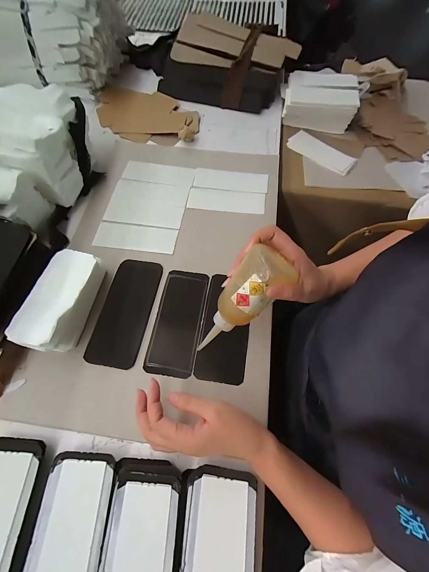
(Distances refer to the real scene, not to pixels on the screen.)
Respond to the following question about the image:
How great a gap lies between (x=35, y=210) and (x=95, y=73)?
1.244 feet

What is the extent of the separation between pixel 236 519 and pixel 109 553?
136mm

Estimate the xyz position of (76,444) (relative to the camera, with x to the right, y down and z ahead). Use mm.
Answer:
(-174, 199, 310)

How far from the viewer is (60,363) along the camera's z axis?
0.352 meters

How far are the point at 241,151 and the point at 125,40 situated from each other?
0.464m

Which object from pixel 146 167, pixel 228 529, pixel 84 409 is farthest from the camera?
pixel 146 167

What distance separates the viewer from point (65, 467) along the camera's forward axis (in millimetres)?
286

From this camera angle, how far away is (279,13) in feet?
2.697

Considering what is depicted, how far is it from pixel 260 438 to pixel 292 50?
29.76 inches

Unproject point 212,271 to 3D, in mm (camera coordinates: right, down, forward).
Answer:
(-3, -24, 410)

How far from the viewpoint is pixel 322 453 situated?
0.343 m

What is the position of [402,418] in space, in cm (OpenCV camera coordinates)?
(14.0, 9.8, 18.3)

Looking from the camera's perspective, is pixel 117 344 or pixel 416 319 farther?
pixel 117 344

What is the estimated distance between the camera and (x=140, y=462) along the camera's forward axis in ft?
0.970

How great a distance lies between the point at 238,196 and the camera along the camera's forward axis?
0.483 meters

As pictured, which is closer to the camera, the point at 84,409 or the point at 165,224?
the point at 84,409

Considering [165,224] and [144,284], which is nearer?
[144,284]

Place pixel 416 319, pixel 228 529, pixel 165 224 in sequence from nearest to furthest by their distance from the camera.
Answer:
1. pixel 416 319
2. pixel 228 529
3. pixel 165 224

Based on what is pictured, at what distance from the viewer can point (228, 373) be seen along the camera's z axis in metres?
0.344

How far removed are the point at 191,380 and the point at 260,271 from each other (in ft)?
0.605

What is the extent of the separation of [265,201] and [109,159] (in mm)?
338

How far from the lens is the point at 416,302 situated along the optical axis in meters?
0.198

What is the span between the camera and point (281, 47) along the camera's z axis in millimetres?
560
